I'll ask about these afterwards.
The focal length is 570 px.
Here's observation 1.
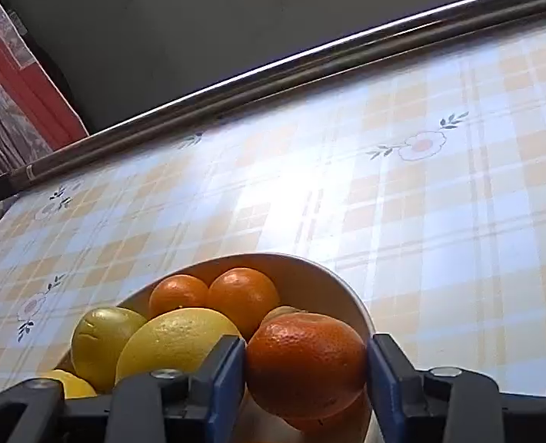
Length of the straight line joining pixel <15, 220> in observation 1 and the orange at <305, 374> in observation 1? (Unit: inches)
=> approx. 22.6 inches
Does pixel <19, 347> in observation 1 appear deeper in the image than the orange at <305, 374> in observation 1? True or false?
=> true
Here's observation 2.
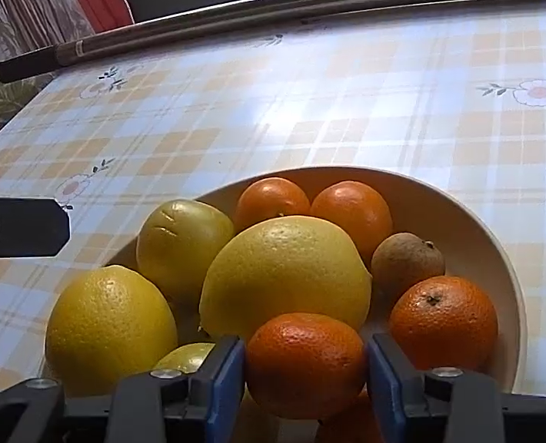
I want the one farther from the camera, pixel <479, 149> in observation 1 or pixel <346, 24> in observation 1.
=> pixel <346, 24> in observation 1
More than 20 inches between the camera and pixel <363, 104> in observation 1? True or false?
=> false
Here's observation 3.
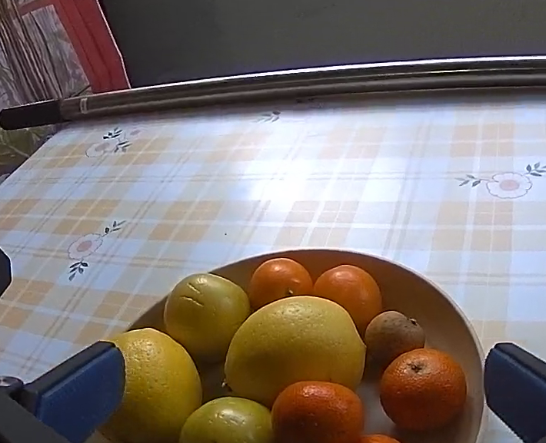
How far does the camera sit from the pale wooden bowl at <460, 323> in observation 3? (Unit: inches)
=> approx. 10.1 inches
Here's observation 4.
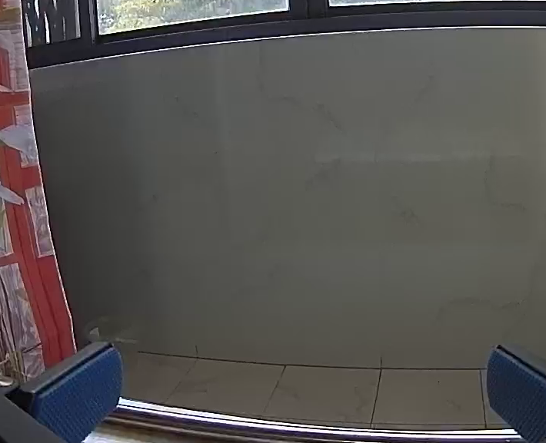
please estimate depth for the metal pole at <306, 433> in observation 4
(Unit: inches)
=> approx. 24.6 inches
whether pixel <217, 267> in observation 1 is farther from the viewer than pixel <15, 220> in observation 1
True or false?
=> false
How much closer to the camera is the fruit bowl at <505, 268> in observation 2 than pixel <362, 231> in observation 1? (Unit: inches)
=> 4.8 inches
